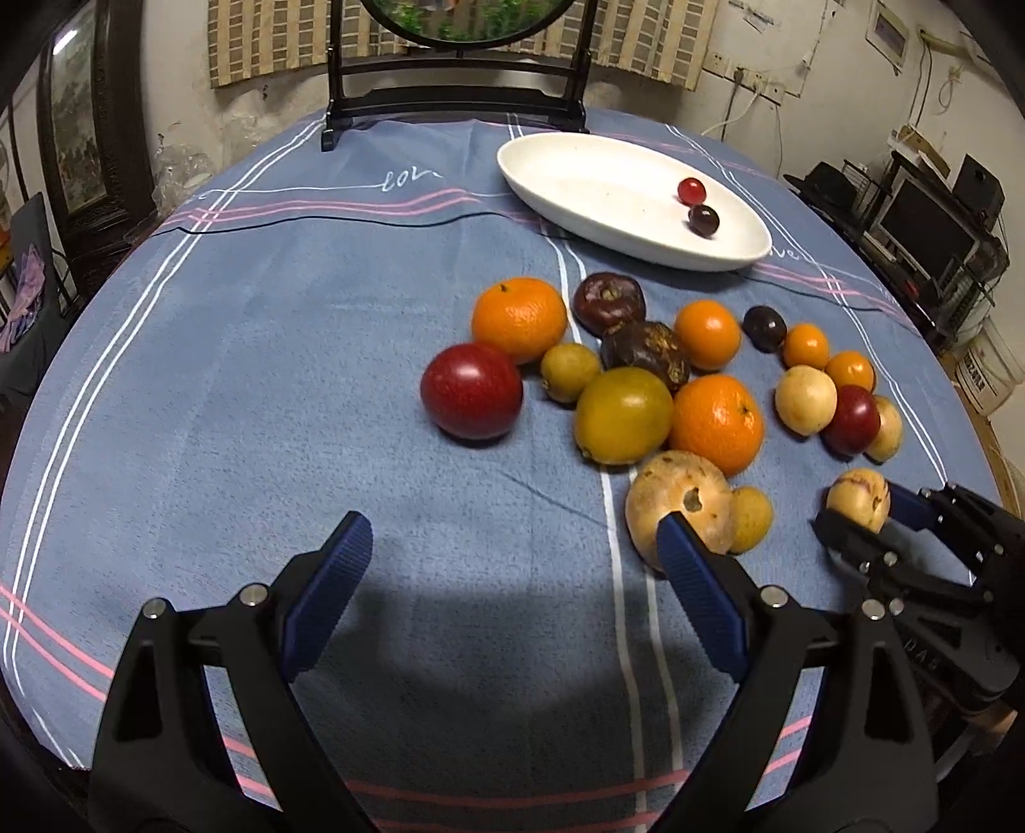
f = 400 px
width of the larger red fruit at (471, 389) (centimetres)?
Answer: 3.9 centimetres.
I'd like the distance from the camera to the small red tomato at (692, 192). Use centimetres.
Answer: 31.6 centimetres.
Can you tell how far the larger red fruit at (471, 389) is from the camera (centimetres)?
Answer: 14.1 centimetres.
